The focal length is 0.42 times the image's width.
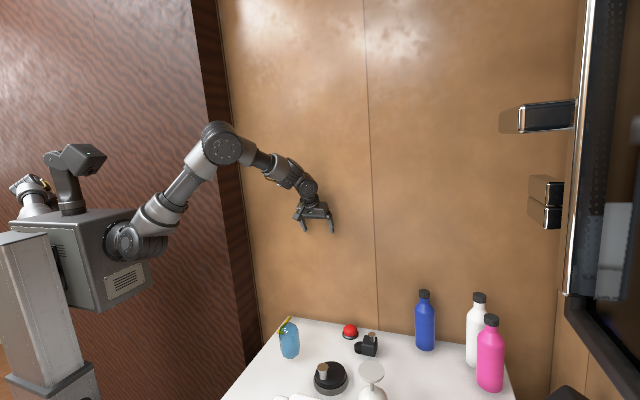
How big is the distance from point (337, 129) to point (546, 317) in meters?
0.90

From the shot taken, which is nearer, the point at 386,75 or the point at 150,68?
the point at 386,75

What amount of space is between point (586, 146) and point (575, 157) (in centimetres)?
1.6

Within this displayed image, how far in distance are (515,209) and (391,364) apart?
0.63 metres

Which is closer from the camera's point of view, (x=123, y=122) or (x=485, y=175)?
(x=485, y=175)

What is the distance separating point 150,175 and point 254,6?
776 mm

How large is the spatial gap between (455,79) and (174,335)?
1.57 m

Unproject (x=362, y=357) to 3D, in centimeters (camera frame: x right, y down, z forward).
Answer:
(14.6, 54.1, 98.3)

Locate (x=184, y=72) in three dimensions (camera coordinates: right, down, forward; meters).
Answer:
(-0.486, -0.457, 1.025)

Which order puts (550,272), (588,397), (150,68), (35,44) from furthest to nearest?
(35,44), (150,68), (550,272), (588,397)

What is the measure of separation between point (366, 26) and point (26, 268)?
1165 mm

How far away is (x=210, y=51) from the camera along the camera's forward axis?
3.416ft

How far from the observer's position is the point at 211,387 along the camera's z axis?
4.394 feet

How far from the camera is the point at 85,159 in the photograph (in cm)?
83.5

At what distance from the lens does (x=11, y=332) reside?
2.537 feet

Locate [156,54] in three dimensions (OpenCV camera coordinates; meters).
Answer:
(-0.602, -0.536, 1.054)

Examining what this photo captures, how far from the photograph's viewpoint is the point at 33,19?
125.8 cm

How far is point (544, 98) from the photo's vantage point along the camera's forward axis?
2.561ft

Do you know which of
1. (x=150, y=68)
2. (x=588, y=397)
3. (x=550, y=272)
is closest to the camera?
(x=588, y=397)

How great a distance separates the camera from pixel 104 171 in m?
1.30

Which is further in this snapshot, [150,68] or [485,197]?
[150,68]

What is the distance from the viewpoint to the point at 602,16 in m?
0.33

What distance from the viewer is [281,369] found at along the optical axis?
3.150 feet
